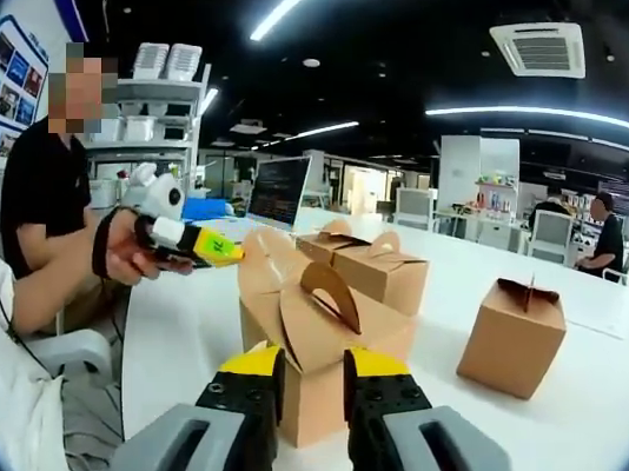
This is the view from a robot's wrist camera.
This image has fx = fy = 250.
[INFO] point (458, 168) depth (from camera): 444.7 cm
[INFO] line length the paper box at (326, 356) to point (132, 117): 240.1 cm
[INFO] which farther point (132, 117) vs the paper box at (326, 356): point (132, 117)
